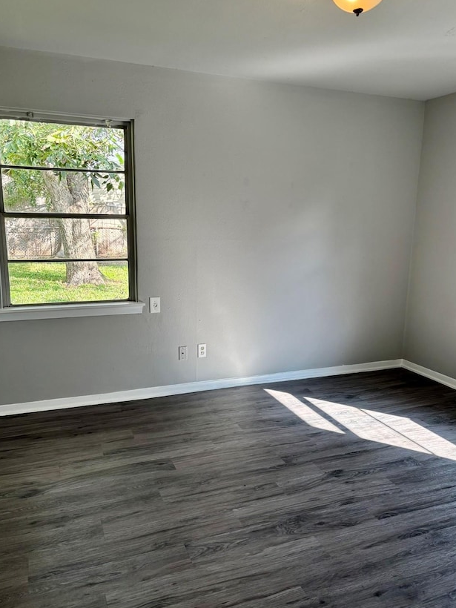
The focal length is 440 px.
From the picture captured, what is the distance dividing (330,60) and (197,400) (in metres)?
2.65

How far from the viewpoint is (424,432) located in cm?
303

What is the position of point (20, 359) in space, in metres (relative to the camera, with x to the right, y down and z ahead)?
(-1.48, 0.40, 3.12)

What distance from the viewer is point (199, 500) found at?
7.32ft

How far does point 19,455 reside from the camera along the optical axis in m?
2.63

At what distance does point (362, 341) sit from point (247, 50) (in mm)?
2723

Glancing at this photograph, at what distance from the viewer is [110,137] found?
3.19m

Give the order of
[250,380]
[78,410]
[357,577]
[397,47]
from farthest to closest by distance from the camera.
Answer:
[250,380] > [78,410] > [397,47] > [357,577]

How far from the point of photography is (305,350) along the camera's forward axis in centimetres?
400

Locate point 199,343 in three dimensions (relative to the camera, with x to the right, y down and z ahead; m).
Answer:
(-0.23, 0.33, 3.60)

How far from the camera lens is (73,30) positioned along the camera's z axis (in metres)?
2.51

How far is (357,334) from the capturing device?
419 cm

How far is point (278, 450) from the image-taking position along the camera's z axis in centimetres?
274

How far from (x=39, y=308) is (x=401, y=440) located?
8.71 ft

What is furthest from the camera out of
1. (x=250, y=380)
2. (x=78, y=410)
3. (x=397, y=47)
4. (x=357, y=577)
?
(x=250, y=380)

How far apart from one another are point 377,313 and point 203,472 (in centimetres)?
251

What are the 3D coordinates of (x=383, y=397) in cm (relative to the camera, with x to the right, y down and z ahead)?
(129, 78, 362)

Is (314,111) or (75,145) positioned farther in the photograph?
(314,111)

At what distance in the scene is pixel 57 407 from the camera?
326cm

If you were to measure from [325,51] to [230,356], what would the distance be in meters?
2.35

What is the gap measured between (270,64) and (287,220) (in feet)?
3.90

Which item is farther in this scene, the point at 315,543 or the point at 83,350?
the point at 83,350

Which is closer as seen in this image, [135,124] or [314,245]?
[135,124]
